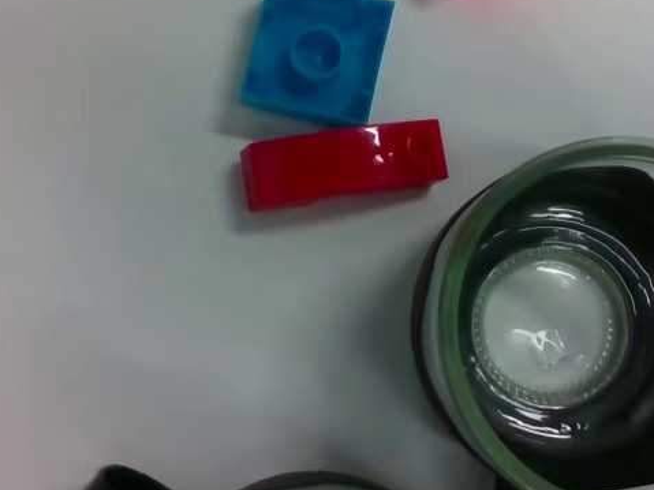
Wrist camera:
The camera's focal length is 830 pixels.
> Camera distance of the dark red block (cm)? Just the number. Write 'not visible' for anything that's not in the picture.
20.1
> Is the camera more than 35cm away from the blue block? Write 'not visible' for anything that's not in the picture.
nope
